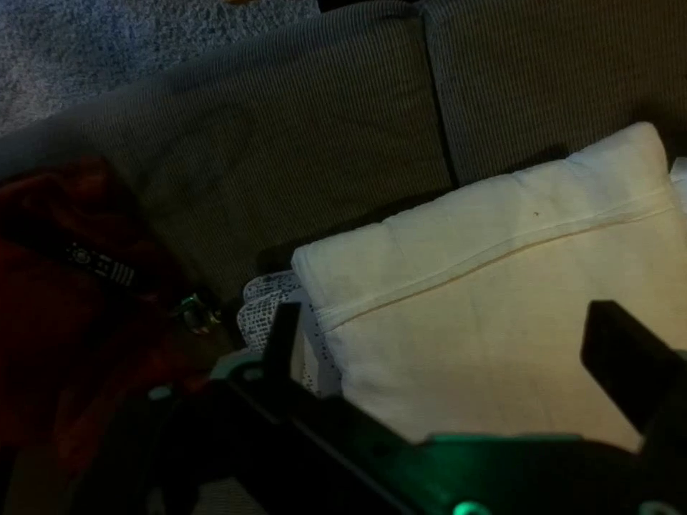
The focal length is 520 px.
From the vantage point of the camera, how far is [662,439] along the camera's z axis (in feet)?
0.285

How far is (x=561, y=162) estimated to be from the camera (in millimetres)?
569

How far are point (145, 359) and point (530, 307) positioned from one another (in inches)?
24.48

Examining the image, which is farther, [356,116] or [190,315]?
[190,315]

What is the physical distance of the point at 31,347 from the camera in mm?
858

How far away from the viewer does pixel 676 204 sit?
1.784 ft

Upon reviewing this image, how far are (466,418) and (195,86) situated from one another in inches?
23.32

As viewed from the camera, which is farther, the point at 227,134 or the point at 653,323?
the point at 227,134

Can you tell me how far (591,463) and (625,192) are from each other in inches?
20.48

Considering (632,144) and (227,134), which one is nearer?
(632,144)

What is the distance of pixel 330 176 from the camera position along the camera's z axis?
0.778 meters

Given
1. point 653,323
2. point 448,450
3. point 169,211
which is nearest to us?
point 448,450

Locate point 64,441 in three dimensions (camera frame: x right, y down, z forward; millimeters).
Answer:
(-432, 286, 816)

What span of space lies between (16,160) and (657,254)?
0.919 m

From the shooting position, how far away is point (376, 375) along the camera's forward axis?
0.589 metres

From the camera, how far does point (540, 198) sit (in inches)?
21.69

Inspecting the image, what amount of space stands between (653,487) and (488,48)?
0.670m

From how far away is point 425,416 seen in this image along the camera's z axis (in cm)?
60.2

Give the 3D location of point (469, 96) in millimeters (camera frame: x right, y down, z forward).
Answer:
(164, -211, 687)

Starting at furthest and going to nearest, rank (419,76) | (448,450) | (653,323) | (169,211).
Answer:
(169,211), (419,76), (653,323), (448,450)

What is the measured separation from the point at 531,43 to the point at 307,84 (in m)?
0.296

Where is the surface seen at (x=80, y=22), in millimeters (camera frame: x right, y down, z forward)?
(-608, -544, 1224)

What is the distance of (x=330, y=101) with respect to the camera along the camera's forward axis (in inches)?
28.81
